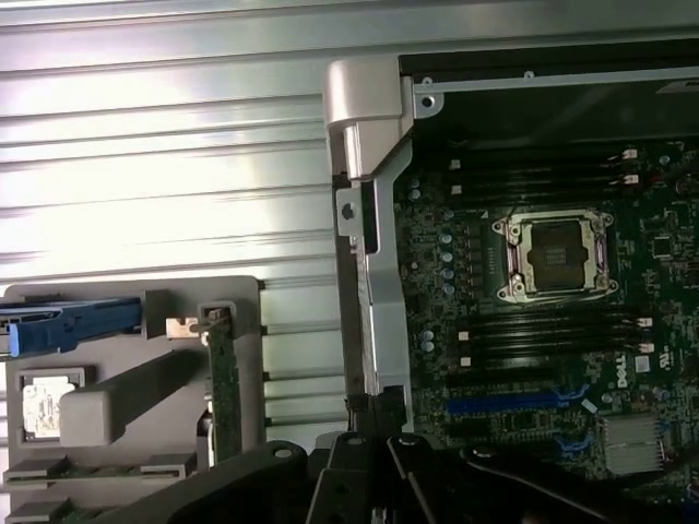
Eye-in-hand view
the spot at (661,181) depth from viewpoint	36 centimeters.
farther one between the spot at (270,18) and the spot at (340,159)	The spot at (270,18).
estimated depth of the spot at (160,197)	37 centimeters.
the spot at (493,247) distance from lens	36 centimeters.
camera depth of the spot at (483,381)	35 centimeters.
